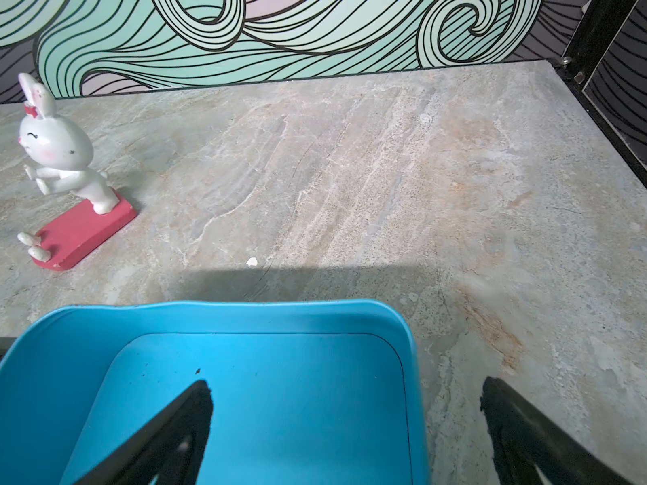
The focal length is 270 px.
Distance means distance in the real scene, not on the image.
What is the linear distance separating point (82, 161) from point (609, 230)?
392 mm

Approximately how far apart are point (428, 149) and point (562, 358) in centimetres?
18.5

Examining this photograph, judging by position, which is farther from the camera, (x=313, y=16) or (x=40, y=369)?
(x=313, y=16)

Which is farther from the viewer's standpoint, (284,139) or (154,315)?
(284,139)

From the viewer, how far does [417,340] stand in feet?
0.546

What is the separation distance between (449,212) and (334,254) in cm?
9.8

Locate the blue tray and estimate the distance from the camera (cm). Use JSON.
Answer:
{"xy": [241, 314], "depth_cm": 14.7}

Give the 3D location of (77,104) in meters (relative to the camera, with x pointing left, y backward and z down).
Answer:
(0.322, -0.389, -0.171)

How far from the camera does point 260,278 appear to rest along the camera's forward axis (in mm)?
208

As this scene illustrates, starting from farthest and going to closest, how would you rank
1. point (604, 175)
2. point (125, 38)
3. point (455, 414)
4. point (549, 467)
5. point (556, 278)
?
point (125, 38) → point (604, 175) → point (556, 278) → point (455, 414) → point (549, 467)

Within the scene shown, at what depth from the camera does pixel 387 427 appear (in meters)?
0.144

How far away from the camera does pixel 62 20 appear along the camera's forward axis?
37.6cm

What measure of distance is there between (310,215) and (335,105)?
15.2cm

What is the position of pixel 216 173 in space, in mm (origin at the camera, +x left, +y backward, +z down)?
(104, -278, -63)

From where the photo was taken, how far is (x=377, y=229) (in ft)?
0.706

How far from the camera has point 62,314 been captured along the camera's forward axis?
0.483ft

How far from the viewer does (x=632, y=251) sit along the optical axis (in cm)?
17.3

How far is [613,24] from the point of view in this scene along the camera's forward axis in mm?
287
